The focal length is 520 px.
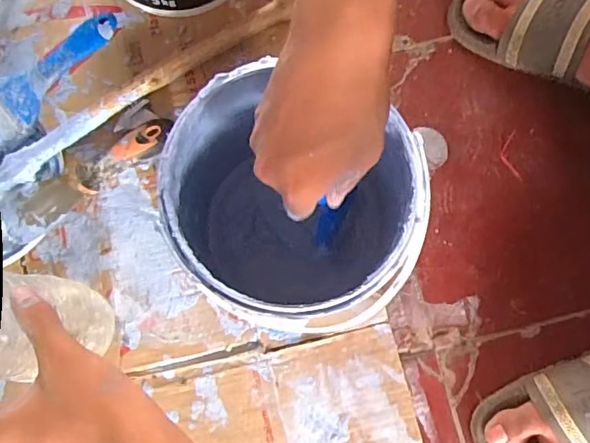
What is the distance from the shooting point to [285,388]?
0.50m

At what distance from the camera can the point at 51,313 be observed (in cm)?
31.4

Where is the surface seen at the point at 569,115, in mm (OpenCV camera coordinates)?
(297, -115, 558)

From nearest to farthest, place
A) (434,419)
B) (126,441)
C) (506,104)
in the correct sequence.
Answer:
(126,441)
(434,419)
(506,104)

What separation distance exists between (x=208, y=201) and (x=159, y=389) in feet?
0.64

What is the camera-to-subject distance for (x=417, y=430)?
503 mm

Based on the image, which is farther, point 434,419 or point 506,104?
point 506,104

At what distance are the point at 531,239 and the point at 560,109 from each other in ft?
0.49

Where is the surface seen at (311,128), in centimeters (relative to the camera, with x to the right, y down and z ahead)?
(0.9, -4.9, 27.4)

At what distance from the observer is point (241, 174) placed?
55.2 cm

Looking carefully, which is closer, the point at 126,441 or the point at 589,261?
the point at 126,441

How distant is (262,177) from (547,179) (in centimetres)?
37.2

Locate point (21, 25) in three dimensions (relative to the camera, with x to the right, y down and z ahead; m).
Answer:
(-0.309, -0.222, 0.583)

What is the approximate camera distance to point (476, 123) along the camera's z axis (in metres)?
0.56

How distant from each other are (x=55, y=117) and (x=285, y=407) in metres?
0.40

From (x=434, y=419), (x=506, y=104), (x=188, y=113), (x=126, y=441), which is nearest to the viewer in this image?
(x=126, y=441)

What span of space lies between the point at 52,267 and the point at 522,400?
0.48 meters

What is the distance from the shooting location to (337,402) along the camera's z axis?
19.89 inches

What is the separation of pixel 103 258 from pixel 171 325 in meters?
0.10

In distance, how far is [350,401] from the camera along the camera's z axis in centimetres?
50.5

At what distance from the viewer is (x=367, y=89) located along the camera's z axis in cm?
26.2

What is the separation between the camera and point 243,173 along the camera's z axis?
553 mm

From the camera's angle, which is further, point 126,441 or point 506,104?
point 506,104
